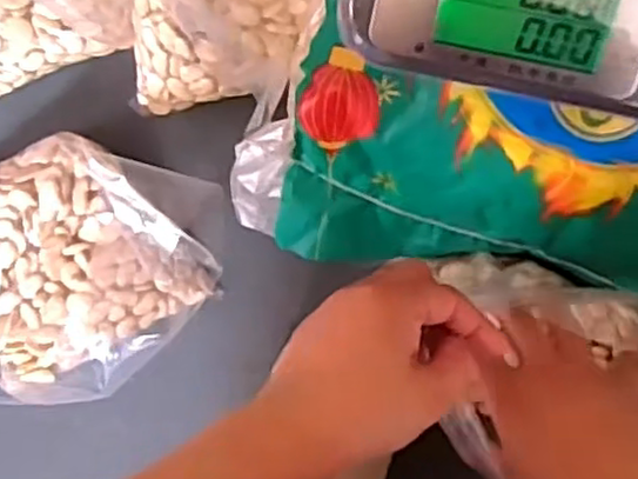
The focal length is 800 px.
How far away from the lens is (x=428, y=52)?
1.390ft

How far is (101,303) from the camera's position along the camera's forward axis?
1.945ft

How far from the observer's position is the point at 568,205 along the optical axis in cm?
49.5

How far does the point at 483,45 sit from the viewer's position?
16.55 inches

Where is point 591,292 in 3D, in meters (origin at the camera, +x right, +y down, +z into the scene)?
(0.184, 0.033, 0.569)

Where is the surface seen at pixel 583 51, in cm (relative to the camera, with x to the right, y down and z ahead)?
(13.6, -9.8, 41.5)

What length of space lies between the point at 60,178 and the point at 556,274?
14.22 inches

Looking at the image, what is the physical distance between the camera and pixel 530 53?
16.52 inches

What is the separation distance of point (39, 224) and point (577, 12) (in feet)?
1.309

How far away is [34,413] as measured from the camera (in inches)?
25.02

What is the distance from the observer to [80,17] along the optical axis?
567mm

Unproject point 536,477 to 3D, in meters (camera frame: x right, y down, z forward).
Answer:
(0.111, 0.121, 0.446)

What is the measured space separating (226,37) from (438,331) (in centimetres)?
25.8

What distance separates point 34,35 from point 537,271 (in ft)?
1.328

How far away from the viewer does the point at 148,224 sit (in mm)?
553

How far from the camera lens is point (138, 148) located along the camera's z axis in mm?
625

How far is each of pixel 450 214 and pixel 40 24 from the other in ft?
1.085

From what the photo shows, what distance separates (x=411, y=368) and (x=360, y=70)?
0.182m
